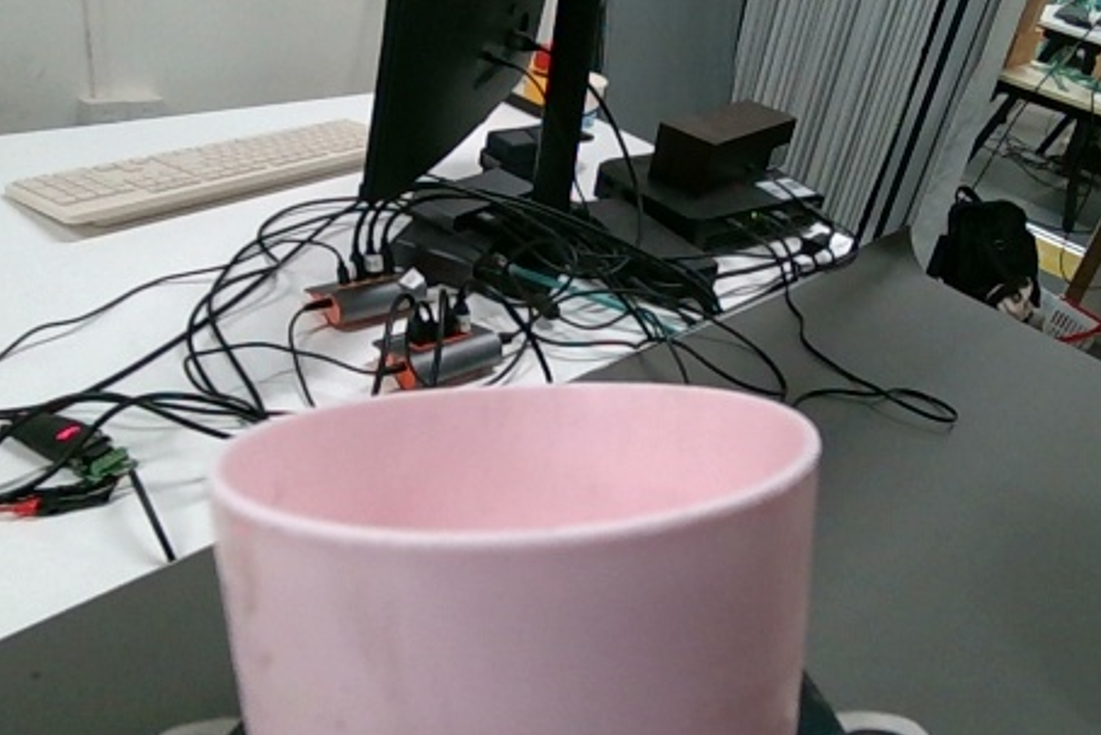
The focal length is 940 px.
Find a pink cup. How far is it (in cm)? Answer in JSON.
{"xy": [520, 646], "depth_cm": 8.2}
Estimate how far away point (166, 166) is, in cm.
101.7
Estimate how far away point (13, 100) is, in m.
1.996
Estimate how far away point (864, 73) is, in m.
2.315
